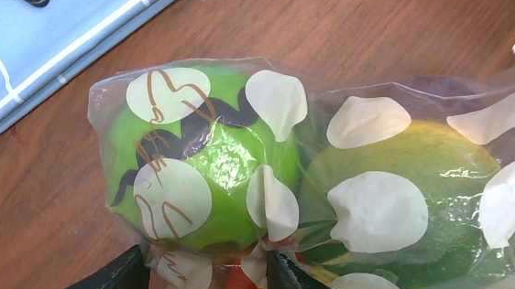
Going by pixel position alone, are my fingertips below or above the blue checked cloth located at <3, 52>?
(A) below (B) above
A
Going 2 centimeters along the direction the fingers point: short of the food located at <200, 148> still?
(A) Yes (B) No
B
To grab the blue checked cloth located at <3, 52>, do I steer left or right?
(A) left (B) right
A
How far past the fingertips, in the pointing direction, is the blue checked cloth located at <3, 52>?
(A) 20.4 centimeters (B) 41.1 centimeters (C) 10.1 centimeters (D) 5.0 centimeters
C
